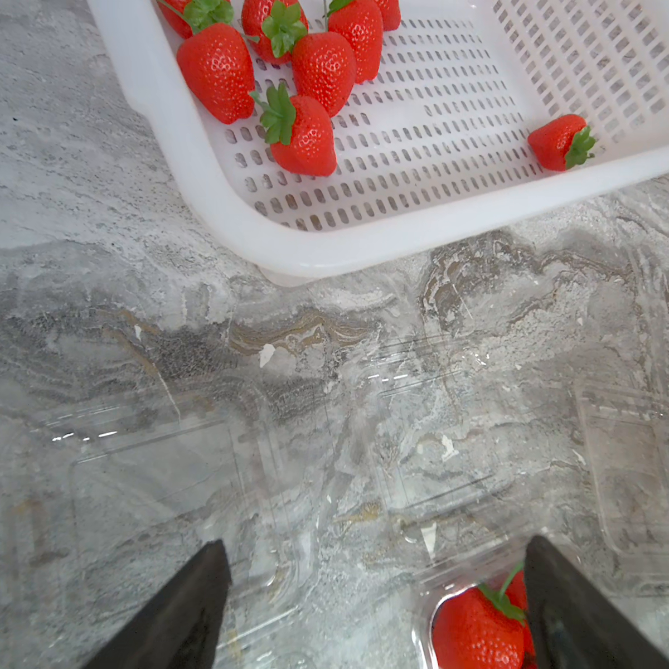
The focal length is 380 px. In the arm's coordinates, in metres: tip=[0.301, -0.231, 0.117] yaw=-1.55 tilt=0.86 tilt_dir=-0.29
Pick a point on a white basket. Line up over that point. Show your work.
White basket: at (494, 66)
Where the gripper would land: (305, 520)
Offset right in the picture ~ 0.142 m
Offset up in the picture ~ 0.339 m
Picture right, in the arm's axes = (cos(yaw), sin(yaw)) = (cos(-1.55), sin(-1.55)) = (0.021, -1.000)
Picture up, in the arm's axes = (-sin(yaw), cos(yaw)) = (1.000, 0.021)
Move = offset right * picture right + offset up * picture up = 0.142 * (0.021, -1.000) + 0.339 * (1.000, 0.021) = (0.342, -0.135) m
Target = tip + move = (0.301, -0.231) + (0.342, -0.135) = (0.643, -0.366) m
Distance to move = sqrt(0.342**2 + (-0.135)**2) = 0.368 m
Already lined up (within 0.02 m)? 0.368 >= 0.02, so no
